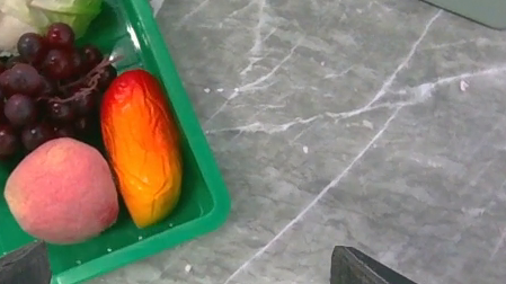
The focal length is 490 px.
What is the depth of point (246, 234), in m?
0.378
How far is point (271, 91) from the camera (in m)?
0.400
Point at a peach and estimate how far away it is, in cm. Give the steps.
Location: (61, 196)
Endpoints: (15, 217), (110, 169)
Apparent size = √((110 - 15)² + (217 - 169)²) = 106 px
Actual size ≈ 7.0 cm
Distance = focal length · actual size / apparent size = 490 · 7.0 / 106 = 32.4 cm
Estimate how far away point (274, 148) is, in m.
0.390
